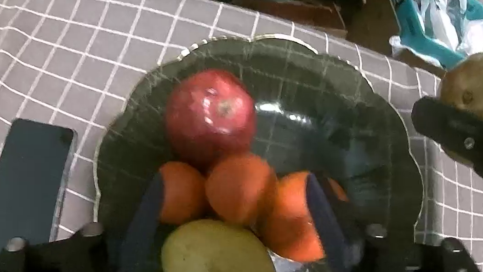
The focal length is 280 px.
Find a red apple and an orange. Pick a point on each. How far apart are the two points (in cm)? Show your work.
Red apple: pixel (210, 112), depth ≈ 18.8 cm
Orange: pixel (241, 188), depth ≈ 17.0 cm
Gap in the image plane ≈ 5.1 cm
Depth gap = 18.8 - 17.0 = 1.8 cm
Straight-line distance = √(gap in the image plane² + depth gap²) = √(5.1² + 1.8²) = 5.4 cm
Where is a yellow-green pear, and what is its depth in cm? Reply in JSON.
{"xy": [218, 269], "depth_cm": 13.8}
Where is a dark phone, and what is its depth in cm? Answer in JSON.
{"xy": [23, 190], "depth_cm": 18.2}
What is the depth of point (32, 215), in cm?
17.4
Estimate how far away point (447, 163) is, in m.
0.251
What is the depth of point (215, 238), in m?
0.155
